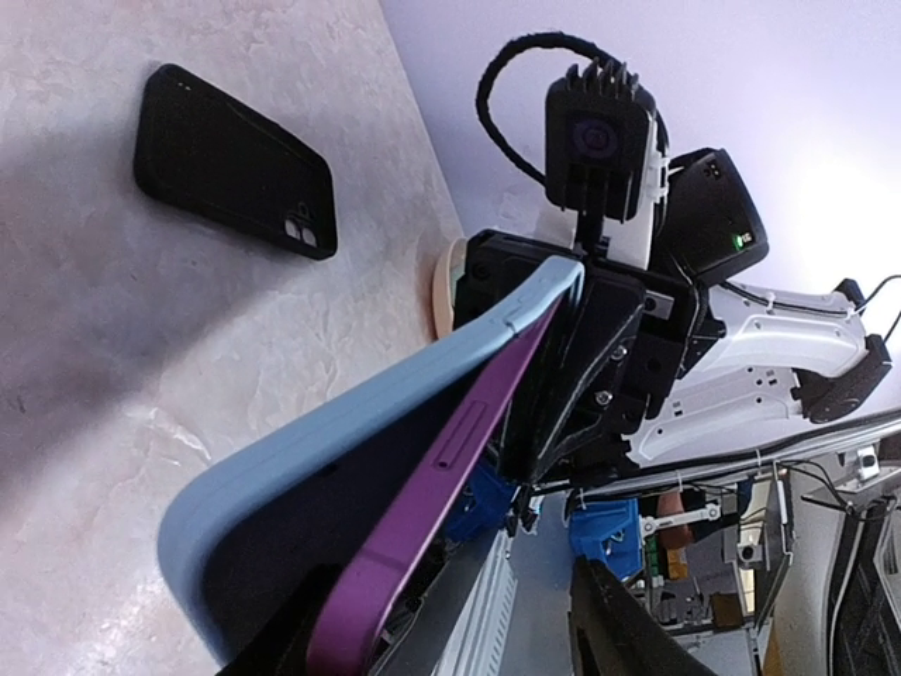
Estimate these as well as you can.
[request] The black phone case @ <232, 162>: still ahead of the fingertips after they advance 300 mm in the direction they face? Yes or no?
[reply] no
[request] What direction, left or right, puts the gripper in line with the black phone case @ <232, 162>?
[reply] left
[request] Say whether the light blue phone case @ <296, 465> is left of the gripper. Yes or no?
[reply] yes
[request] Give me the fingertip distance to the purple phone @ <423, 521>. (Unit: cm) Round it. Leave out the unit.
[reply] 4
